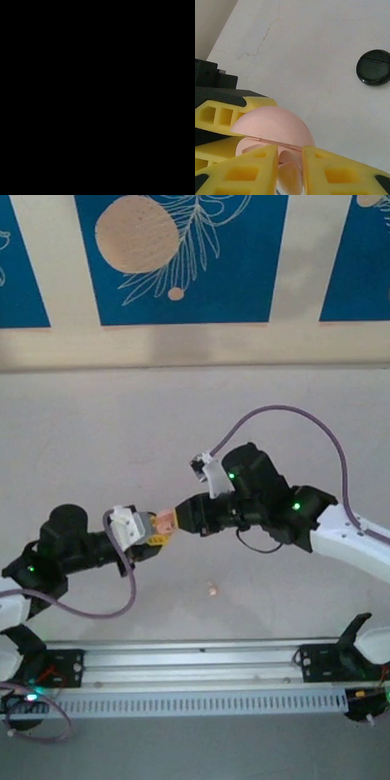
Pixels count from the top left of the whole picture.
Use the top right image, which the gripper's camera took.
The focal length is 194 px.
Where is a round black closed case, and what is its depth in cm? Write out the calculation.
Pixel: (376, 68)
Edge pixels: (376, 50), (376, 85)
Size in pixels = 85 - 50 = 35 px
Real size ≈ 4.8 cm
Depth = focal length * real size / size in pixels = 194 * 4.8 / 35 = 26.6 cm
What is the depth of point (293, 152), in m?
0.090
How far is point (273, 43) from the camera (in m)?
0.414
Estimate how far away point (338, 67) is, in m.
0.303
